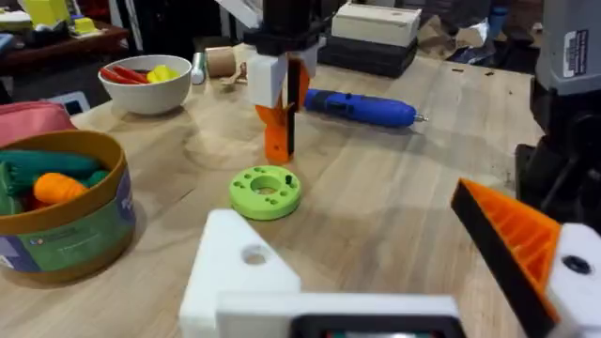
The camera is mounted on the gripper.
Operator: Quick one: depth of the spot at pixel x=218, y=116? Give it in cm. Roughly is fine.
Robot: 61
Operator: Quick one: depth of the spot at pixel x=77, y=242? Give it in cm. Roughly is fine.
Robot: 30
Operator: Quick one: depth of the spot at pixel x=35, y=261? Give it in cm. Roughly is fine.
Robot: 29
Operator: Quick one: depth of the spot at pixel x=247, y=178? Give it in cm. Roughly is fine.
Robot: 44
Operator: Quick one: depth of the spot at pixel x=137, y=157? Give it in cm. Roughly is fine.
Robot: 50
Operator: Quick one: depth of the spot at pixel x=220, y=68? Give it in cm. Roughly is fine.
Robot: 74
